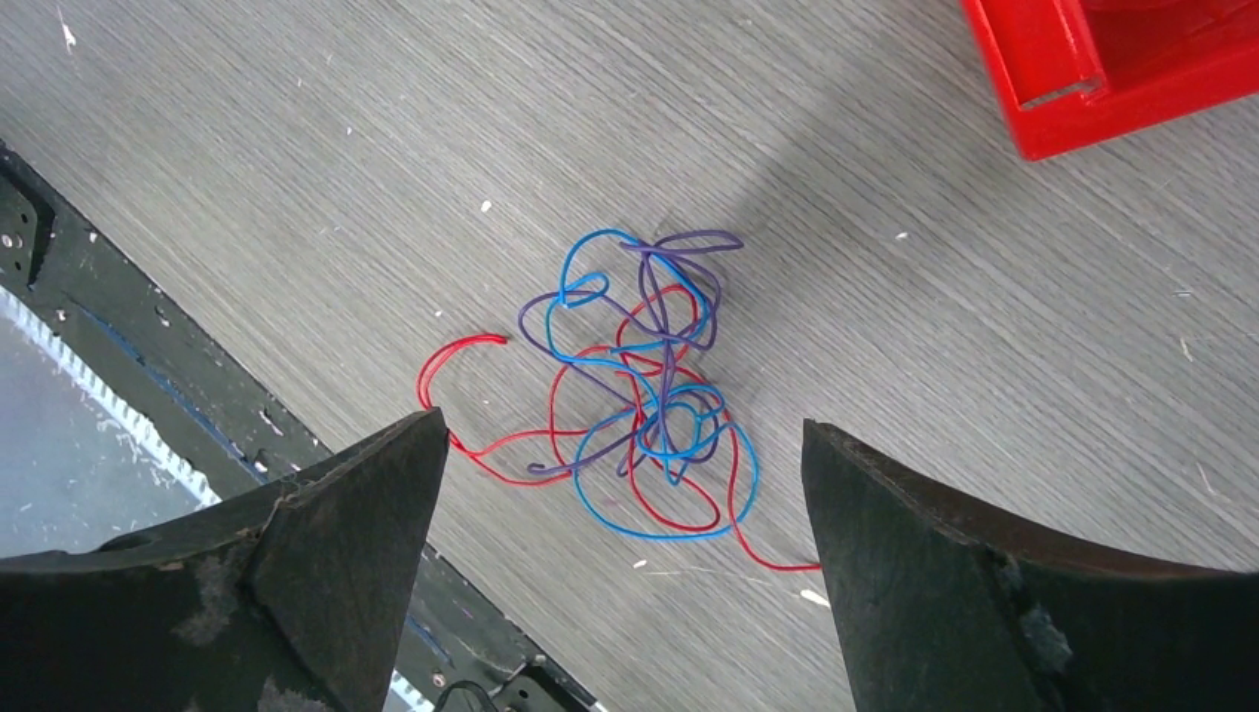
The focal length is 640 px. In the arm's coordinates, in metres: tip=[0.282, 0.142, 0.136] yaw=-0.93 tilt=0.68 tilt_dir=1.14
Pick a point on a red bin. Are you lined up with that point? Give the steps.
Red bin: pixel (1103, 66)
Where the gripper would land if lowered straight down: (738, 316)
Gap right in the image ≈ 0.100 m
Gap up in the image ≈ 0.084 m
Image right, in the arm's axes = (cos(yaw), sin(yaw)) = (cos(-0.93), sin(-0.93)) = (0.598, -0.802)
Image up, in the arm's axes = (-sin(yaw), cos(yaw)) = (0.802, 0.598)
Move = gap right * image right + gap up * image up = 0.100 * (0.598, -0.802) + 0.084 * (0.802, 0.598) = (0.127, -0.030) m
Target = tip + move = (0.282, 0.142) + (0.127, -0.030) = (0.409, 0.112) m
Length of the move = sqrt(0.127^2 + (-0.030)^2) = 0.130 m
Lined up (within 0.02 m)? 0.130 >= 0.02, so no
